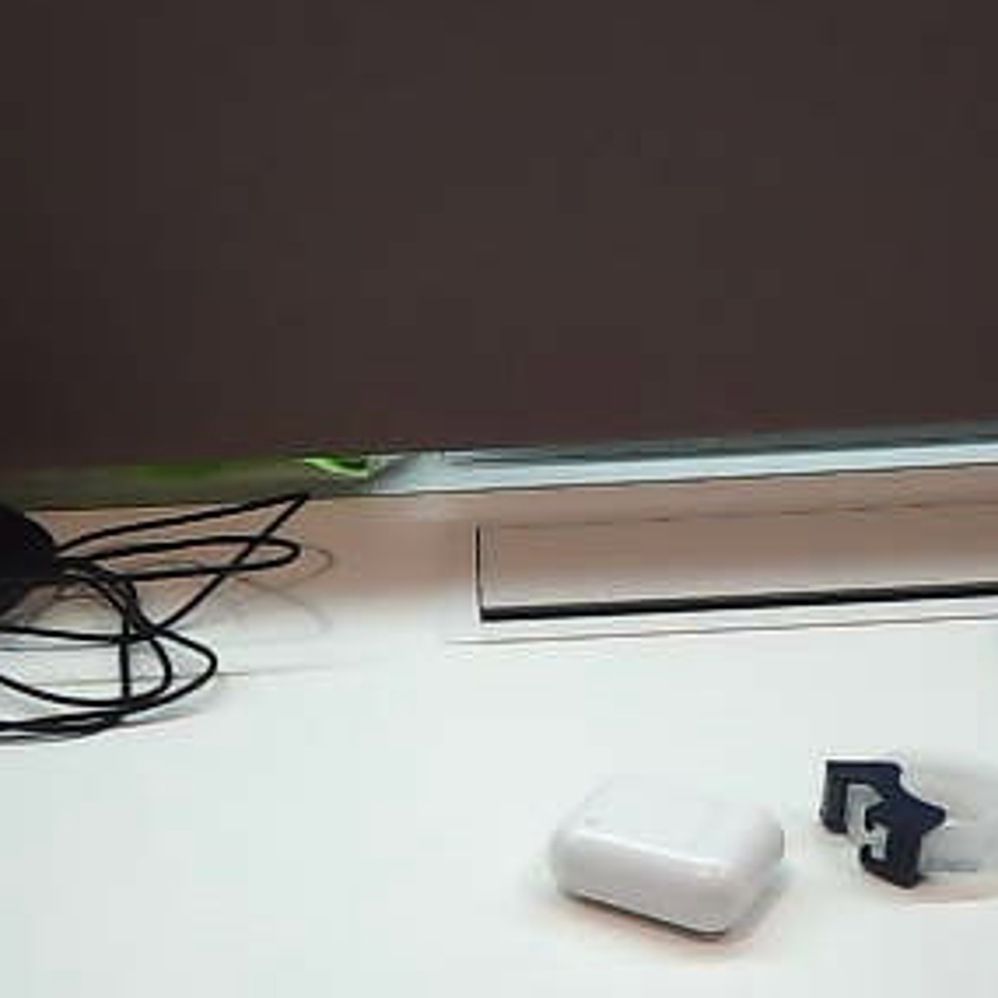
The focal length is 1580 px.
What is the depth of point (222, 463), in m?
0.70
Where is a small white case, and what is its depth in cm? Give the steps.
Location: (677, 856)
Endpoints: (562, 827), (772, 881)
Span in pixels = √((772 − 562)² + (881 − 827)²) = 217 px
Physical span ≈ 5.5 cm
Distance from the camera = focal length × physical span ÷ span in pixels = 1580 × 5.5 ÷ 217 = 40.0 cm
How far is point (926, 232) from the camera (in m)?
0.64
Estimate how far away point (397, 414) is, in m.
0.68
